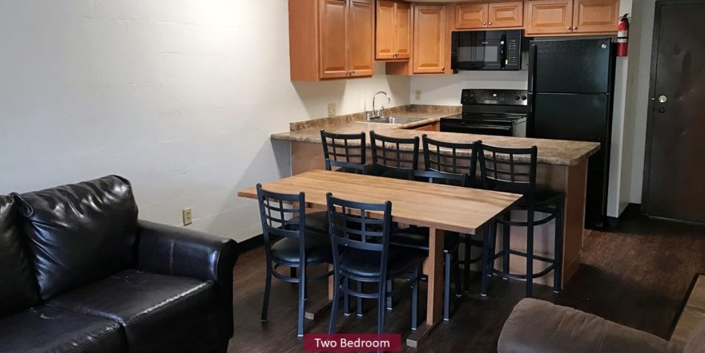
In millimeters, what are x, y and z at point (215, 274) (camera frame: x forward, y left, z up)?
(2865, 643, -462)

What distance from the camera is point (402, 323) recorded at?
3.35 m

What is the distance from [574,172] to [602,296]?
0.79 meters

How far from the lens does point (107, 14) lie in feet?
11.4

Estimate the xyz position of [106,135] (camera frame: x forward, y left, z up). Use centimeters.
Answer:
(353, 143, 23)

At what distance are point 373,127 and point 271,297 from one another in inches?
82.2

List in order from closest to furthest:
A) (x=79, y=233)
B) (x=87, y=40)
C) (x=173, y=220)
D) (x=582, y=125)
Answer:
(x=79, y=233) → (x=87, y=40) → (x=173, y=220) → (x=582, y=125)

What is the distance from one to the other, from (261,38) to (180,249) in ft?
6.97

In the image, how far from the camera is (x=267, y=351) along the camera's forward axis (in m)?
3.06

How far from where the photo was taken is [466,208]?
9.80 feet

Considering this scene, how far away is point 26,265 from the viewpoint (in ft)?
8.70

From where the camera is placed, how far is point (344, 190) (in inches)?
134

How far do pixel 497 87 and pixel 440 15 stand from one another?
36.4 inches

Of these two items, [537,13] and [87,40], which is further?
[537,13]

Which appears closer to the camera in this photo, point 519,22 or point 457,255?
point 457,255

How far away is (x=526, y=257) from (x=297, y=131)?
85.6 inches

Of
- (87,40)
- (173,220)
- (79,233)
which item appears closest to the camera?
(79,233)

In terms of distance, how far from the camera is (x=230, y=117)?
14.3ft

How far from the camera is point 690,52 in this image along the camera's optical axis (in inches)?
203

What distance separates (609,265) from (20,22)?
3.94 meters

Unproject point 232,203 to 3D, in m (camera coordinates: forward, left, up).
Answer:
(4.48, 0.88, -0.20)

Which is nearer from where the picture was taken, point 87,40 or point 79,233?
point 79,233

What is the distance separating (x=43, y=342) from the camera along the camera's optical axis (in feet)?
7.39
